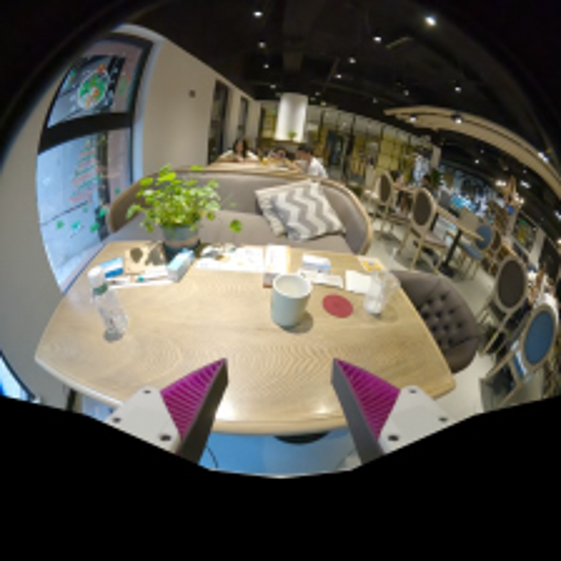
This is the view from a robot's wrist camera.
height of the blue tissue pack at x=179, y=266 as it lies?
~4.1 centimeters.
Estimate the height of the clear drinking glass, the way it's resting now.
~10.9 centimeters.
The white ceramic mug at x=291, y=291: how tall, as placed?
~9.6 centimeters.
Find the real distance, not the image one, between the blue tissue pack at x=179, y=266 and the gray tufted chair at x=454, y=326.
~108.9 centimeters.
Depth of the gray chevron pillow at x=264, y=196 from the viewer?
~146.9 centimeters.
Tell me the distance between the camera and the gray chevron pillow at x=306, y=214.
~136.3 centimeters.
